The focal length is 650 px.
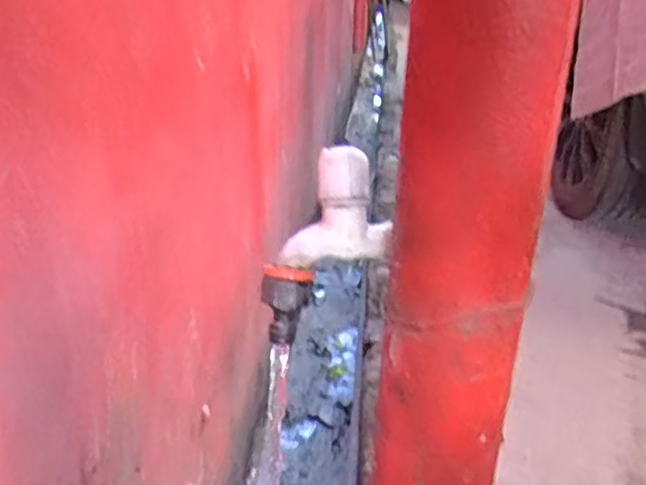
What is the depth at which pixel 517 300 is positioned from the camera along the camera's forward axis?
0.33 metres

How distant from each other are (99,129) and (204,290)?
41.7cm

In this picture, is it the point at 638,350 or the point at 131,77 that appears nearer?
the point at 131,77

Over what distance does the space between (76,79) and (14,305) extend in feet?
0.63

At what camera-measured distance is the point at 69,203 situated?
20.93 inches

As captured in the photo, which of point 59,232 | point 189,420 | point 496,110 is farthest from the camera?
point 189,420

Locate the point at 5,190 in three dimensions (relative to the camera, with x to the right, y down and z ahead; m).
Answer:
(-0.216, -0.035, 0.443)

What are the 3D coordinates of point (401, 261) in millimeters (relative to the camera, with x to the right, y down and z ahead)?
(40, 10, 334)

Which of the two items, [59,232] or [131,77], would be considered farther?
[131,77]

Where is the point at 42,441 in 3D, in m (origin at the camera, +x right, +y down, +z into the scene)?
(-0.224, 0.159, 0.519)

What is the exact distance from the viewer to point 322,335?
2.14 meters

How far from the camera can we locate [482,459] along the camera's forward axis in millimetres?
362

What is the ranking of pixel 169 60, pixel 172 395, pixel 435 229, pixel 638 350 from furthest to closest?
pixel 638 350, pixel 172 395, pixel 169 60, pixel 435 229

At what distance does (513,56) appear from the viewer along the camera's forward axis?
0.28m

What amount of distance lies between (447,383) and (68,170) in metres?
0.35

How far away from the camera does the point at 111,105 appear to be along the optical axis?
61.0 cm

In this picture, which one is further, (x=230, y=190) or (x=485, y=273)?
(x=230, y=190)

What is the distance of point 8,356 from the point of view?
468mm

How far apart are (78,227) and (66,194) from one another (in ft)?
0.12

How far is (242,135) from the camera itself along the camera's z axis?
1.15 meters

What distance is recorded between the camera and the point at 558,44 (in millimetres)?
281

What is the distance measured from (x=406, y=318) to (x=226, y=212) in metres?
0.76

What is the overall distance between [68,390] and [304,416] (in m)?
1.25
